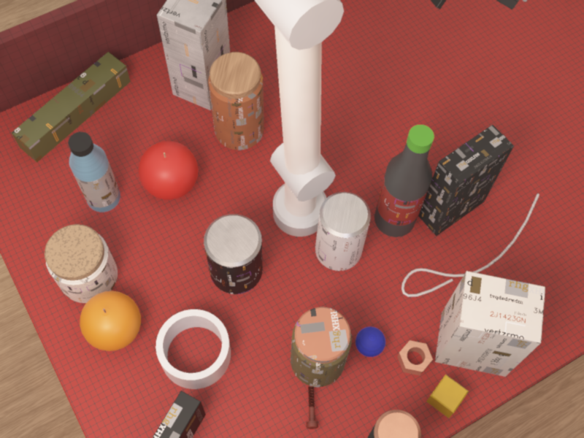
How far does the can seen at [342, 231] lie from the point of view of this shot?
a: 68.7 centimeters b: 101.3 centimeters
b
What is the distance between the camera and the box seen at [490, 324]?
a: 92.6 centimeters b: 154.7 centimeters
a
From this vantage point, how far off is the jar seen at [236, 100]?
a: 232.4 centimeters b: 108.0 centimeters c: 50.2 centimeters
b
How far is the bottle seen at [93, 173] to the jar seen at [236, 100]?
a: 90.9 centimeters b: 21.5 centimeters c: 187.0 centimeters d: 44.2 centimeters
b
